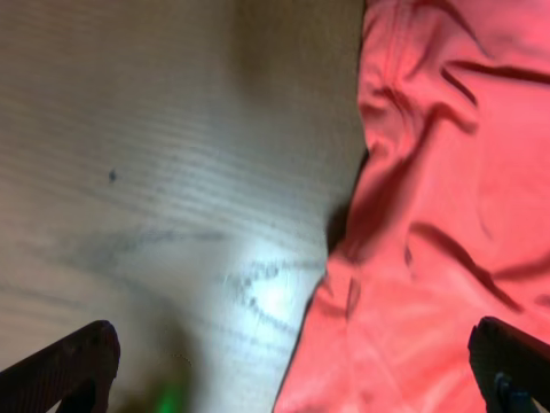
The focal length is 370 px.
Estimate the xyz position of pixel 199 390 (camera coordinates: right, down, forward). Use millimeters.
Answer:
(-56, 138, 281)

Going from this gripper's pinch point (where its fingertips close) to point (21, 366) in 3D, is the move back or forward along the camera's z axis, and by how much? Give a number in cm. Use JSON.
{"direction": "back", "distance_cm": 2.7}

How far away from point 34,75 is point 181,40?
0.079m

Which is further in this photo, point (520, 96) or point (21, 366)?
point (520, 96)

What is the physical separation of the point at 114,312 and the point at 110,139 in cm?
11.8

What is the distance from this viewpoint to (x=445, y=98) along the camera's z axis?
0.194 metres

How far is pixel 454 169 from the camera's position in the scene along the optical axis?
203 millimetres

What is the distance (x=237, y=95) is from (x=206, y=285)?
0.123 metres

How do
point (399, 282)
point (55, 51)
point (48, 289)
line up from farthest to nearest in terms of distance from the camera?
point (48, 289), point (399, 282), point (55, 51)

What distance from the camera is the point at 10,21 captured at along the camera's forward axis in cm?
19.0

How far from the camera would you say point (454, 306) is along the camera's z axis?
0.763 feet

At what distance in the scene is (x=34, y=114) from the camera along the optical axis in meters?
0.207

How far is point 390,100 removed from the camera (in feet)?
0.642

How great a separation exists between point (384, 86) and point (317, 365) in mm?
197

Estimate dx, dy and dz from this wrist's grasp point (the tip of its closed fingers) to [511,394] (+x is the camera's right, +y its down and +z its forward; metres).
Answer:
(0.046, 0.006, -0.020)

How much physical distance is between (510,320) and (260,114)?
0.214 meters

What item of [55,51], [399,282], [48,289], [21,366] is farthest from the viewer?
[48,289]

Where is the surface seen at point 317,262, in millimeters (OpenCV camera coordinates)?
(28, 36, 242)

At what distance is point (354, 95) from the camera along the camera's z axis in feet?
0.668

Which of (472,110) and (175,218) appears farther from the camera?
(175,218)

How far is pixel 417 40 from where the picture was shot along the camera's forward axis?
7.33 inches

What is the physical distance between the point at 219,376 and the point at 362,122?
0.207 meters

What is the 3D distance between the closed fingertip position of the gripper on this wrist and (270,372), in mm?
201

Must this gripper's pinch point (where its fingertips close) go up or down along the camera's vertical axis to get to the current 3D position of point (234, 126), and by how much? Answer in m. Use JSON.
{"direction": "up", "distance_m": 0.078}

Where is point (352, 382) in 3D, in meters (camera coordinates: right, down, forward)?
(0.059, 0.133, 0.278)

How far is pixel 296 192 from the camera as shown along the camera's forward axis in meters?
0.224
